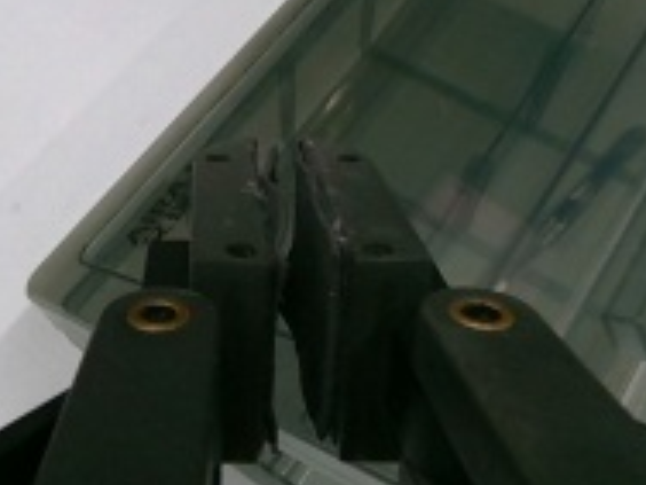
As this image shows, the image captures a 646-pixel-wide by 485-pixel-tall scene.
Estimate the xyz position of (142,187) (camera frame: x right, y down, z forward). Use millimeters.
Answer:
(-49, -15, 195)

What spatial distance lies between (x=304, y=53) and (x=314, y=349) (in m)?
0.152

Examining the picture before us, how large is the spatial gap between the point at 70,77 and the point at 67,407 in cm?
22.9

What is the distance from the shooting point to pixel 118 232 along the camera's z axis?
19.0 centimetres

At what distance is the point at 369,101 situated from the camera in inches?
10.26

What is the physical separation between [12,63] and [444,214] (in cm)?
16.8

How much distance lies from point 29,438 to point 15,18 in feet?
0.828

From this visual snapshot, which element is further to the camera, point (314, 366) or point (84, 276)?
point (84, 276)

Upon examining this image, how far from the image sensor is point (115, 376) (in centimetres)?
6.6

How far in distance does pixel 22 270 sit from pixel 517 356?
19.4 cm

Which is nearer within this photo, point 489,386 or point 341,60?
point 489,386

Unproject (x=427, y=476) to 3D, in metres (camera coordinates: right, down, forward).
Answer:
(0.011, 0.025, 0.083)

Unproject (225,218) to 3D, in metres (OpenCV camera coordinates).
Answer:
(-0.013, -0.003, 0.094)

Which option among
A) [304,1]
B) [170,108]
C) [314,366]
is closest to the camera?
[314,366]

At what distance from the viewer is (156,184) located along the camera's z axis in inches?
7.75

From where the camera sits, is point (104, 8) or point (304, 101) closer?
point (304, 101)

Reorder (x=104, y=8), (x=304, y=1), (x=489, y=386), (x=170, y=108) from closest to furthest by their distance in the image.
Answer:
1. (x=489, y=386)
2. (x=304, y=1)
3. (x=170, y=108)
4. (x=104, y=8)

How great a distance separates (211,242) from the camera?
3.47 inches

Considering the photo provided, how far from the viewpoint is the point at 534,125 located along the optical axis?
258mm

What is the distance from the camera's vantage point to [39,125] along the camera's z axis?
0.838 feet

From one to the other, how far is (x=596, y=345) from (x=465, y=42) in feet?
0.379

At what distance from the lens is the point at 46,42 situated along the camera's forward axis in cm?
27.3

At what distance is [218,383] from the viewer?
70 mm
